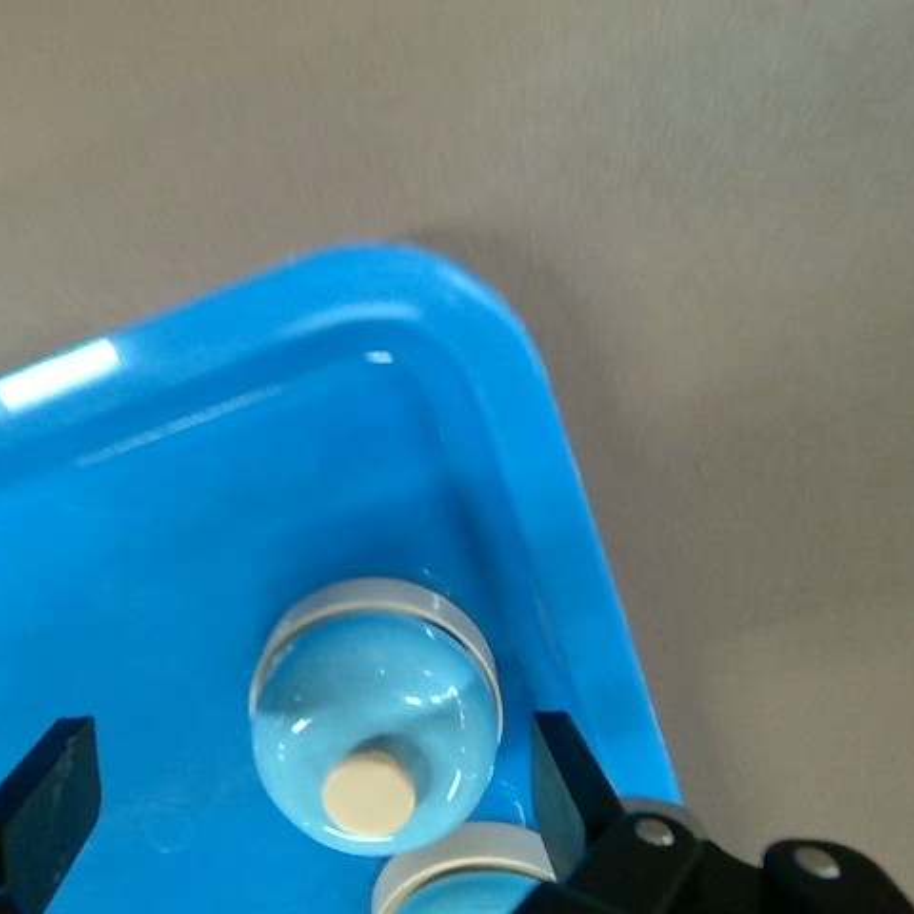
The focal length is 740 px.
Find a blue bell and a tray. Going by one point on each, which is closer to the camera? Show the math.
Blue bell: at (376, 732), depth ≈ 15.8 cm
Tray: at (132, 631), depth ≈ 19.9 cm
Depths: 15.8 < 19.9
Closer: blue bell
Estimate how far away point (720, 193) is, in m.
0.163
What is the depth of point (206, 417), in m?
0.182
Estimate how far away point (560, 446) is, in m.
0.148
